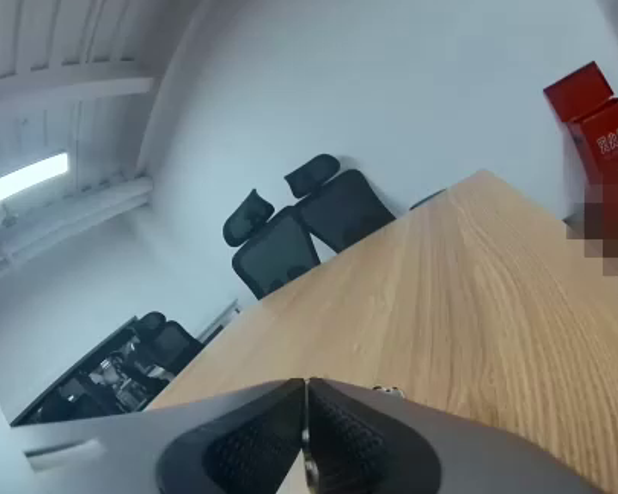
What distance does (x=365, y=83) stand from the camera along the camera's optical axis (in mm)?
929

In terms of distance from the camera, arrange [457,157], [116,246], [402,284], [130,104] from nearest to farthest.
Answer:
[402,284]
[457,157]
[130,104]
[116,246]

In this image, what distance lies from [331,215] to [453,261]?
2.786 ft

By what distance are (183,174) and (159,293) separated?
1.219 meters

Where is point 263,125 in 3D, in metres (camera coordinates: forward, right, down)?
(1.226, -0.254, -0.681)

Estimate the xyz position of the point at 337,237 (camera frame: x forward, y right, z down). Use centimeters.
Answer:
(104.3, 13.1, -4.6)

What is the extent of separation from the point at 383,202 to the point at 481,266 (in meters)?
0.994

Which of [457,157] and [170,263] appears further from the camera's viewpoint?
[170,263]

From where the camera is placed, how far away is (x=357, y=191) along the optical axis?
109.9 centimetres

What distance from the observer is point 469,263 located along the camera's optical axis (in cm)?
21.3

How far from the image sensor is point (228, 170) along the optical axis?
145.1 cm

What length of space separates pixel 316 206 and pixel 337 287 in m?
0.696

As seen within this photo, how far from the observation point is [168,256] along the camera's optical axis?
212.5cm

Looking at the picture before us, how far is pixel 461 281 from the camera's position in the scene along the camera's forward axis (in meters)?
0.198

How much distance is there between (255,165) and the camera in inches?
53.30

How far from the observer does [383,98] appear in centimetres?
92.7

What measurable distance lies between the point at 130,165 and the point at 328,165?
6.057 ft

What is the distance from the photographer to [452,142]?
34.61 inches

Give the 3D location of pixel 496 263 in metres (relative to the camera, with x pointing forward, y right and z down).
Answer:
(0.183, 0.178, 0.011)

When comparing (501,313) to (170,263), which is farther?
(170,263)

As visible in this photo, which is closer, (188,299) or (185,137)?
(185,137)

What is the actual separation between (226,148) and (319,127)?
2.068ft

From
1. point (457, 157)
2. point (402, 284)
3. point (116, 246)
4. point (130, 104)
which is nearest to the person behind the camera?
point (402, 284)
